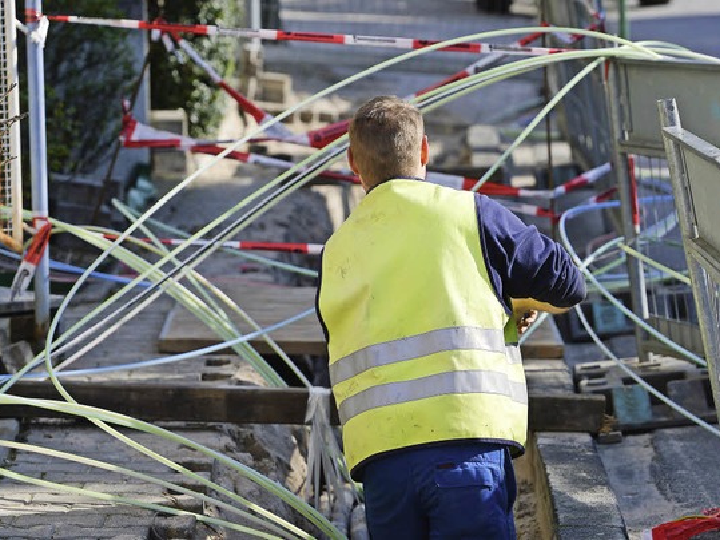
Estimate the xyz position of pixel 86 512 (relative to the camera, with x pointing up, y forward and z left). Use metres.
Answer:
(-0.93, 10.26, 1.05)

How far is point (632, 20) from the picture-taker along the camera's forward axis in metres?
38.6

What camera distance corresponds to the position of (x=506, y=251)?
763cm

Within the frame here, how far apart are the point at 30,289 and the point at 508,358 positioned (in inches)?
324

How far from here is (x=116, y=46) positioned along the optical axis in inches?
846

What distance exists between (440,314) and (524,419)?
18.1 inches

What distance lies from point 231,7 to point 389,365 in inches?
804

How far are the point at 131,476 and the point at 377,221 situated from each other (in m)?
3.72

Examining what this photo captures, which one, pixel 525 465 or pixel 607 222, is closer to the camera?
pixel 525 465

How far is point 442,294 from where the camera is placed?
24.5ft

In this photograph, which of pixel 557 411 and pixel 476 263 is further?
pixel 557 411

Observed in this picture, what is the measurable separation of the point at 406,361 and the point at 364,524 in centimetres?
406

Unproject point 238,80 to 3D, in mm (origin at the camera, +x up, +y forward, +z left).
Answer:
(2105, 29666, 1354)

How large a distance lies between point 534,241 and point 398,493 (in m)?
0.83

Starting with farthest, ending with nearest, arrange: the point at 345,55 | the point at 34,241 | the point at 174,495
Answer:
1. the point at 345,55
2. the point at 34,241
3. the point at 174,495

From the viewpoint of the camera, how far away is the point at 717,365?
867 centimetres

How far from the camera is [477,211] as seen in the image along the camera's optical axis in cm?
762

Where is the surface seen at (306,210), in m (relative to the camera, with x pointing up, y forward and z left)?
(0.50, 22.52, 0.45)

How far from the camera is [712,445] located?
41.4 feet

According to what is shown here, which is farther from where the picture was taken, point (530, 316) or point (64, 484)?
point (64, 484)

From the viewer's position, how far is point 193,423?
12.4 metres

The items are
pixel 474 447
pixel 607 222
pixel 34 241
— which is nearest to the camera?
pixel 474 447

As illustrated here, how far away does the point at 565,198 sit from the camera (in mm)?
21715
